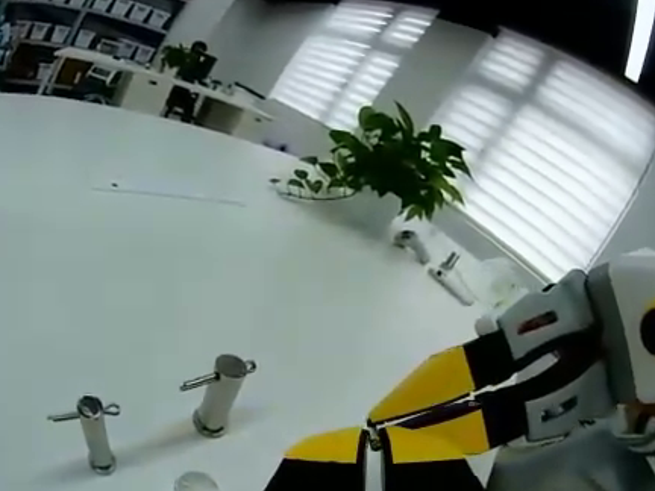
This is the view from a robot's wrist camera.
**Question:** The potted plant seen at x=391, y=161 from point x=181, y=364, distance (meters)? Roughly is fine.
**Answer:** 0.72 m

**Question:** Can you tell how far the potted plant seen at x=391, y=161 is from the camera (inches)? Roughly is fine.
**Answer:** 32 in

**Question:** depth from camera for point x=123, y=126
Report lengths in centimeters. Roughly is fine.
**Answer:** 64 cm

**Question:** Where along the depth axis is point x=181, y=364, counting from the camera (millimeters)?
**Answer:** 223 mm

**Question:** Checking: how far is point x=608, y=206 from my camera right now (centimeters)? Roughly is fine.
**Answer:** 168 cm

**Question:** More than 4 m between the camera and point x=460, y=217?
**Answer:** No

